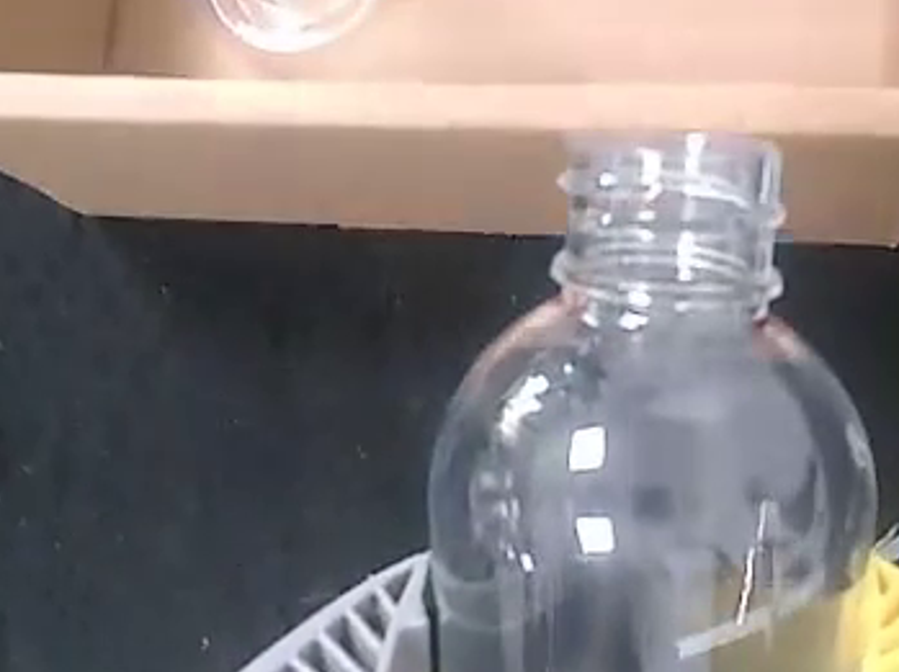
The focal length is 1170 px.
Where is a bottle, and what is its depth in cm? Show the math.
Location: (655, 472)
Opposite edges: (434, 596), (853, 596)
Size in the image = 853 - 434 = 419 px
Actual size ≈ 4.0 cm
Distance from the camera = focal length * actual size / size in the image = 1170 * 4.0 / 419 = 11.2 cm
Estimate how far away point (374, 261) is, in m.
0.227
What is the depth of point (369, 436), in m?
0.221
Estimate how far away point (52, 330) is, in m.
0.234
